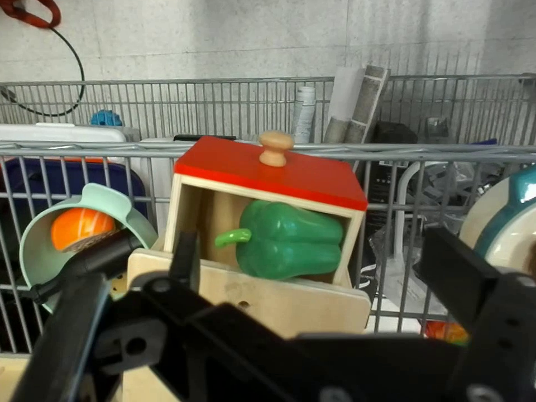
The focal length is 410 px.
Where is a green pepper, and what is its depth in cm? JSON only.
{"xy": [287, 238], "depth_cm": 21.4}
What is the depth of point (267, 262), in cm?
21.6
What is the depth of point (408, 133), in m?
0.759
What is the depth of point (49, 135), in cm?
78.7
